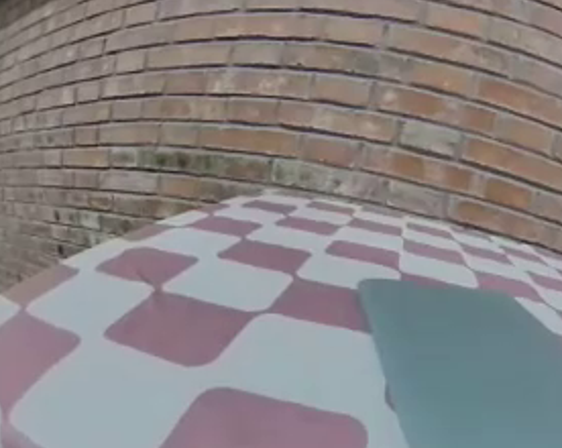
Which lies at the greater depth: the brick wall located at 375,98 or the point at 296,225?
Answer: In this photo, of the brick wall located at 375,98 and the point at 296,225, the more distant one is the brick wall located at 375,98.
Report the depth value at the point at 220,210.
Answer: By my estimate, the point at 220,210 is 49.2 centimetres from the camera.
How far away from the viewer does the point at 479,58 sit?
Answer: The scene depth at the point at 479,58 is 48.6 centimetres.
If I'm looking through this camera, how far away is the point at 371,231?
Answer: Measured from the camera, the point at 371,231 is 44.7 centimetres away.
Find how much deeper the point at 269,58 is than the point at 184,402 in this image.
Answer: From the camera, the point at 269,58 is more distant than the point at 184,402 by 52.0 centimetres.
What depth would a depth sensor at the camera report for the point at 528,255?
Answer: The camera sees the point at 528,255 at a depth of 42.1 centimetres.
